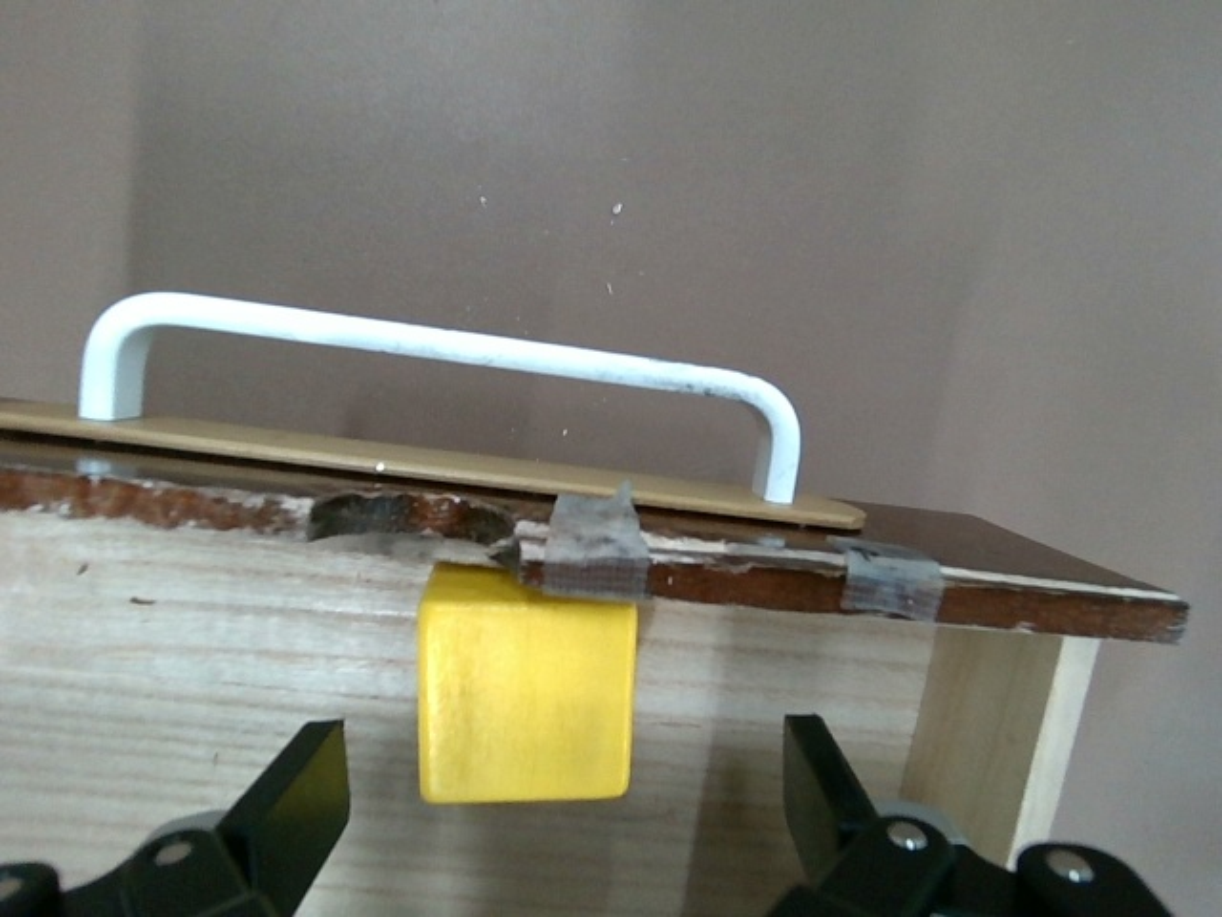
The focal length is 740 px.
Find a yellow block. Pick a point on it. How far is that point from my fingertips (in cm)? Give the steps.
Where the fingertips would meet: pixel (567, 730), depth ≈ 16.4 cm
Yellow block: pixel (527, 673), depth ≈ 16.3 cm
Forward = object depth - fingertip depth = 16.3 - 16.4 = -0.1 cm
Right of the fingertips ≈ -0.9 cm
Down from the fingertips ≈ -1.3 cm
Distance = sqrt(forward^2 + right^2 + down^2) = sqrt((-0.1)^2 + (-0.9)^2 + (-1.3)^2) = 1.6 cm
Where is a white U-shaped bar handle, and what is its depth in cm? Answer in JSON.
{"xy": [117, 348], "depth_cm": 16.2}
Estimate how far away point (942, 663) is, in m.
0.221
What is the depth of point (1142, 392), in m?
0.346
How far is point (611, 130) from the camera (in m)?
0.300
